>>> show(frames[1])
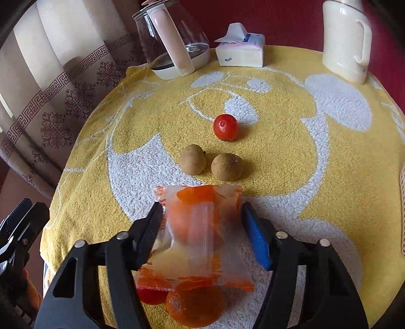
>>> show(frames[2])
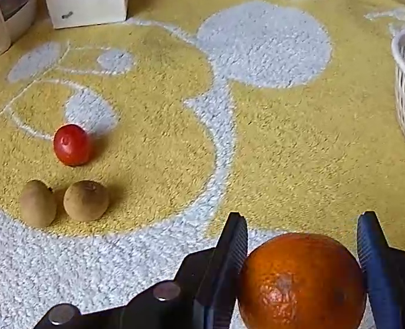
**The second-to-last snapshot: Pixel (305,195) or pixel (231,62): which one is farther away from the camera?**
Pixel (231,62).

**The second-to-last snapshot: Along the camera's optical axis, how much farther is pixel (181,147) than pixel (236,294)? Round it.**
About 0.09 meters.

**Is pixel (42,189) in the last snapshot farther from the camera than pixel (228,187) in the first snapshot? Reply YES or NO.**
YES.

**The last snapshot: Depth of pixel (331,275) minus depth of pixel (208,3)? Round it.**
About -0.31 meters.

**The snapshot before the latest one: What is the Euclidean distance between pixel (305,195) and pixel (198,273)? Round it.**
About 0.11 meters.

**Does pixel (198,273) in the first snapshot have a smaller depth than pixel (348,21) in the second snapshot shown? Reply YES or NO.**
YES.

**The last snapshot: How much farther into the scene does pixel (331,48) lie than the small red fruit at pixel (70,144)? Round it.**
About 0.09 meters.

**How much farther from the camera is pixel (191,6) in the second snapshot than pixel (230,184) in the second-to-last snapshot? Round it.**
0.26 meters.

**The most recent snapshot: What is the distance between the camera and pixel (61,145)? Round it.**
About 0.24 meters.

